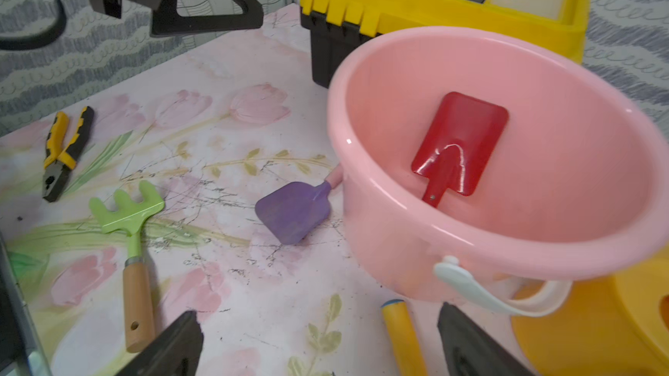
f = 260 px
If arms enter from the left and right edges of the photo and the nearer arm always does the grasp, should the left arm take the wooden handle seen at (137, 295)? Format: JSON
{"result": "yes"}

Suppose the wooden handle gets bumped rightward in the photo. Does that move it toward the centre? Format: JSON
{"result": "yes"}

